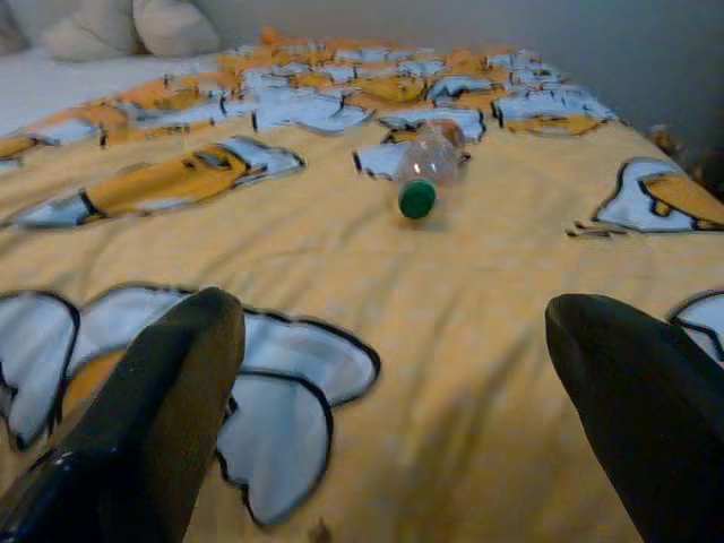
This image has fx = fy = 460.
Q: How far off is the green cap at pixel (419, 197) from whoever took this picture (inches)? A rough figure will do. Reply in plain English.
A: Relative to the camera, the green cap at pixel (419, 197) sits at a depth of 14 inches.
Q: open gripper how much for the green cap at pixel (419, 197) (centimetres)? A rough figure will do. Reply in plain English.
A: The green cap at pixel (419, 197) measures 3 centimetres across.
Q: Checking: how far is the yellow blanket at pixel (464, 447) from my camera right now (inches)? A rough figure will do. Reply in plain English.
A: The range from the camera to the yellow blanket at pixel (464, 447) is 11 inches.
